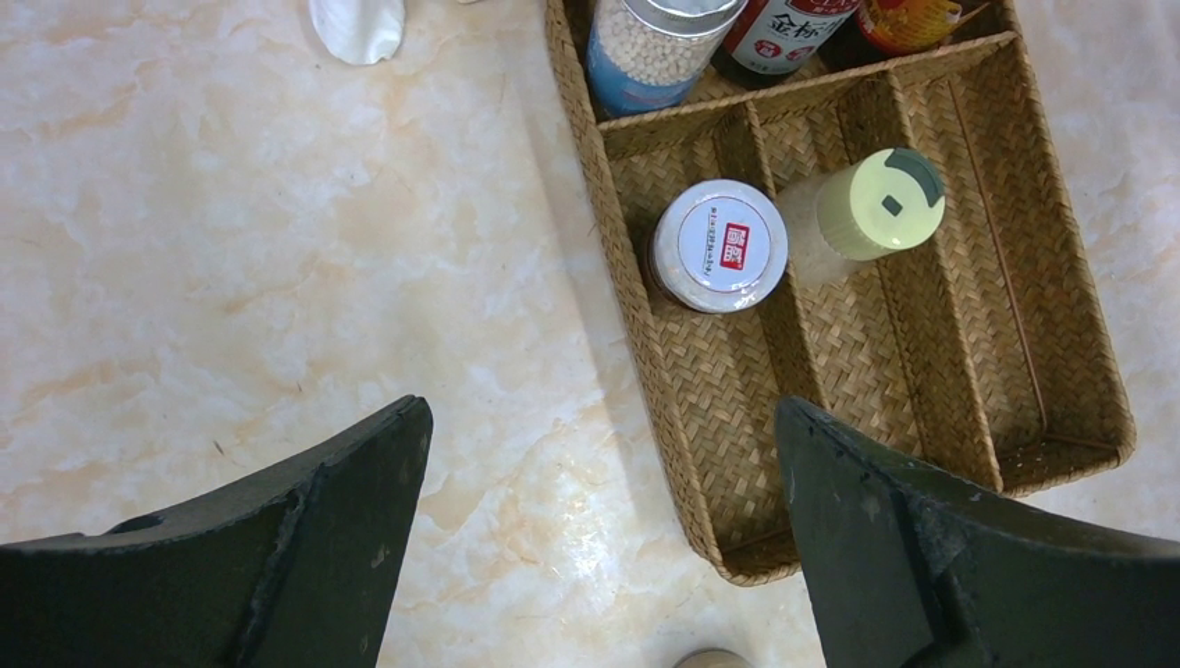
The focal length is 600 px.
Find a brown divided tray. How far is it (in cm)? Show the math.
Position in the image: (948, 348)
Edges: (621, 301), (1059, 174)
Size in pixels = √((1059 − 621)² + (301 − 174)²) = 456 px
True size ≈ 26.2 cm
Depth = focal length × true size ÷ size in pixels = 600 × 26.2 ÷ 456 = 34.5 cm
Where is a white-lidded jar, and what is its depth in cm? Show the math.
Position in the image: (718, 237)
Edges: (690, 307), (751, 187)
Size in pixels = √((751 − 690)² + (307 − 187)²) = 135 px
True size ≈ 6.3 cm
Depth = focal length × true size ÷ size in pixels = 600 × 6.3 ÷ 135 = 28.0 cm
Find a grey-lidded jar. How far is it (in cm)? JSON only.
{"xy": [653, 35], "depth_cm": 23.8}
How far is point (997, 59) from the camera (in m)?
0.355
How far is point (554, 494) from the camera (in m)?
0.364
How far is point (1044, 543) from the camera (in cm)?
6.3
